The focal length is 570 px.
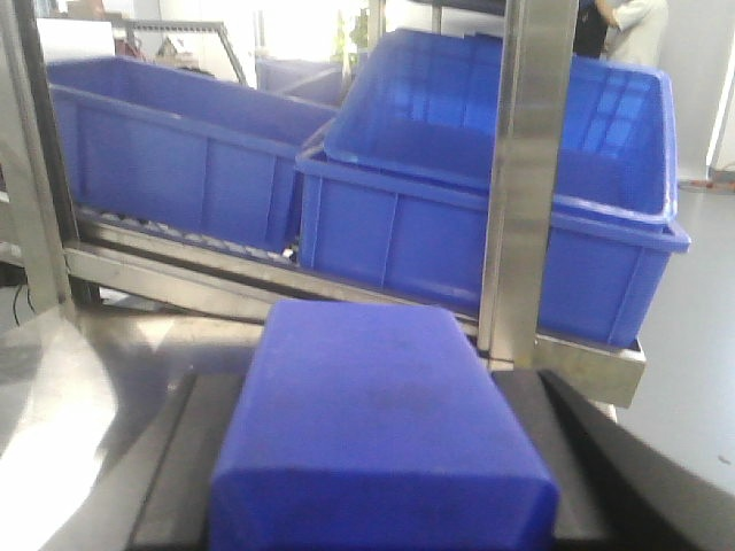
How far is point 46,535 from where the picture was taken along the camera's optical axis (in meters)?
0.417

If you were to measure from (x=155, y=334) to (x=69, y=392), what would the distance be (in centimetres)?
12.7

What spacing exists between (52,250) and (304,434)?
2.620ft

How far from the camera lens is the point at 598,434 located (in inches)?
3.43

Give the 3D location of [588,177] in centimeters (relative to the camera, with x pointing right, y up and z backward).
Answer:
(35.9, 12.8, -92.1)

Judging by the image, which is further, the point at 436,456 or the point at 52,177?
the point at 52,177

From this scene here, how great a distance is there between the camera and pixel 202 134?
786 millimetres

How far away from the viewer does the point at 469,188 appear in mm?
671

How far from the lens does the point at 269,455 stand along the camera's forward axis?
71 millimetres

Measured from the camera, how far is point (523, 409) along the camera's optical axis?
9.8cm

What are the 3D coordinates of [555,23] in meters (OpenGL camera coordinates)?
(0.174, 0.215, -0.526)

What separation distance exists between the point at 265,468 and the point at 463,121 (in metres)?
0.936

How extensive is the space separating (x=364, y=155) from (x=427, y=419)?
0.630m

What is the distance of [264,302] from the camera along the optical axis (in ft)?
2.400

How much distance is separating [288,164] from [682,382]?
5.446ft

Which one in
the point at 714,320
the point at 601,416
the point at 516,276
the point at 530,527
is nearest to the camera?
the point at 530,527

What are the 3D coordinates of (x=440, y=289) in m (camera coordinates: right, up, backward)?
(0.096, -0.043, -0.732)

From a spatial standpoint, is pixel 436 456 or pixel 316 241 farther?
pixel 316 241

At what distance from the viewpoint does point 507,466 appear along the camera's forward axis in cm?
6.9

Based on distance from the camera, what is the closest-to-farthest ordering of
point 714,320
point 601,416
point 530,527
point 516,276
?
point 530,527, point 601,416, point 516,276, point 714,320

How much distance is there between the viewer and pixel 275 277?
2.469 feet

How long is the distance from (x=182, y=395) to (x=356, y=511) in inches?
1.76

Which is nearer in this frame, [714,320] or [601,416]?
[601,416]
